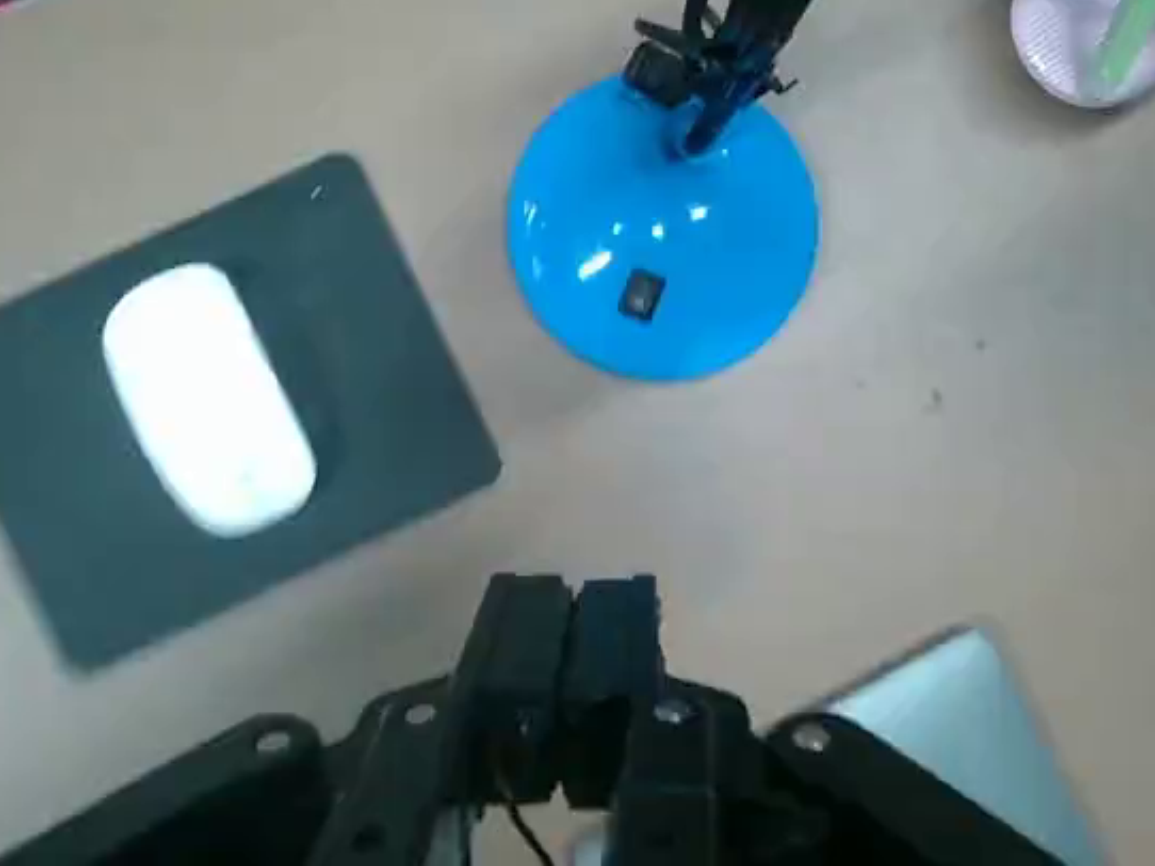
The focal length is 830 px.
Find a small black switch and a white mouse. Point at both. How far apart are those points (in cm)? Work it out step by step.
Small black switch: pixel (640, 297), depth ≈ 35.8 cm
White mouse: pixel (212, 425), depth ≈ 33.7 cm
Offset in the image plane ≈ 18.4 cm
Depth offset = 35.8 − 33.7 = 2.1 cm
Distance = √(offset in the image plane² + depth offset²) = √(18.4² + 2.1²) = 18.5 cm
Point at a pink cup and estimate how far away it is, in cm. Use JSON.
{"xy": [1119, 5], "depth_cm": 32.8}
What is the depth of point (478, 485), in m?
0.367
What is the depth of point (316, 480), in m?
0.362
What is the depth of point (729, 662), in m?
0.373
